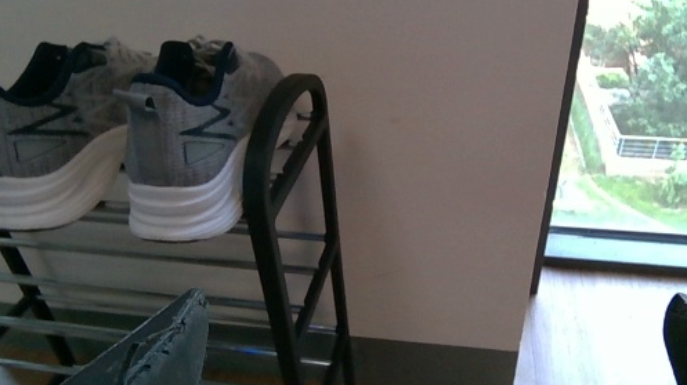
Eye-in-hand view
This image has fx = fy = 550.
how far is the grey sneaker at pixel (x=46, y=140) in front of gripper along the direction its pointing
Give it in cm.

27.2

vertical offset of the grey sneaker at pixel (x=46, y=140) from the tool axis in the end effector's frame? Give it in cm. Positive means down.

9.6

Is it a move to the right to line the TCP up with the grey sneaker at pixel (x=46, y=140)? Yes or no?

no

